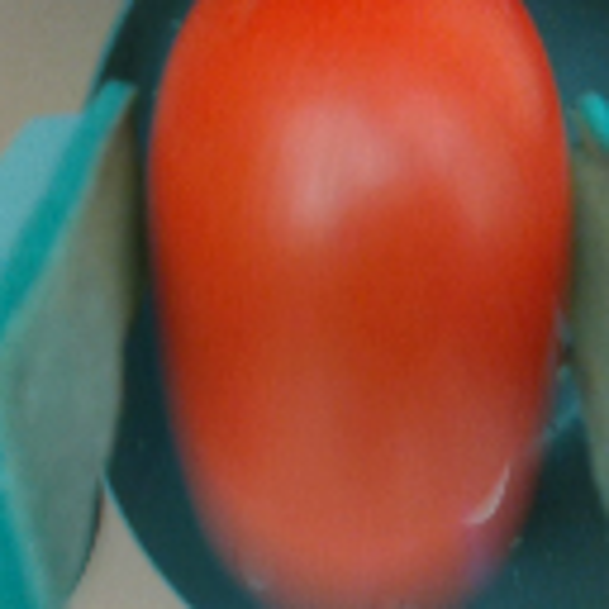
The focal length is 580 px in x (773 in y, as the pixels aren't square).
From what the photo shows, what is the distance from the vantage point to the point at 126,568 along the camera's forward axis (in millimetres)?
230

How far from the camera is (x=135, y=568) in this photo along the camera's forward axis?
0.757ft
